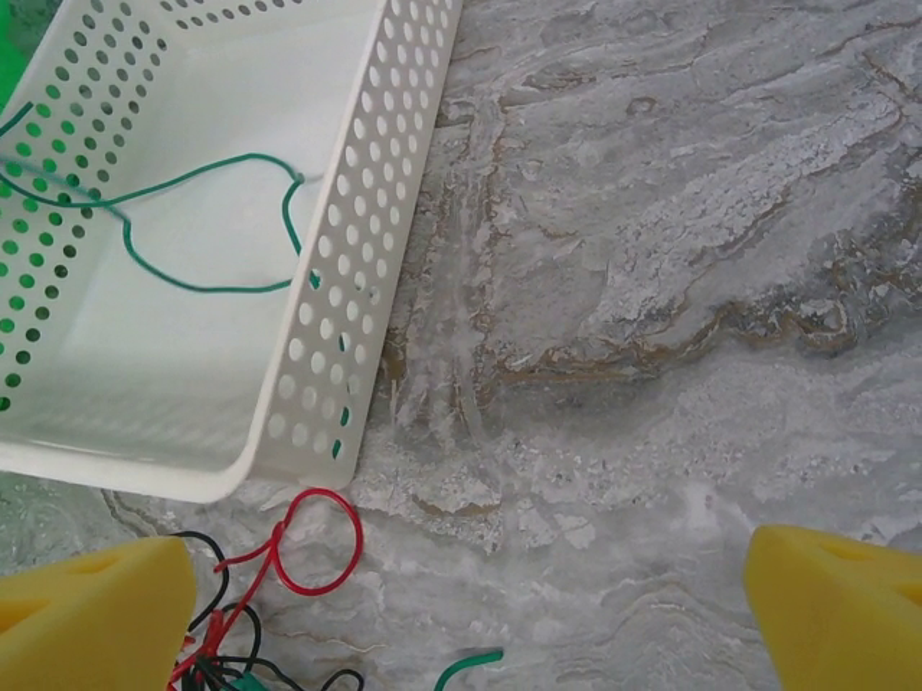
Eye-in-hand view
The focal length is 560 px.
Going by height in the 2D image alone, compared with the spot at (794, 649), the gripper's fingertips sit higher.
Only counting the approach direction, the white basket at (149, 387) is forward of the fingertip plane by 21.2 centimeters.
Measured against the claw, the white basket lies left.
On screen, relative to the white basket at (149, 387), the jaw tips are lower.
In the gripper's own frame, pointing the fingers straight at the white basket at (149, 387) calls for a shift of 18.1 centimeters left and 8.7 centimeters down.
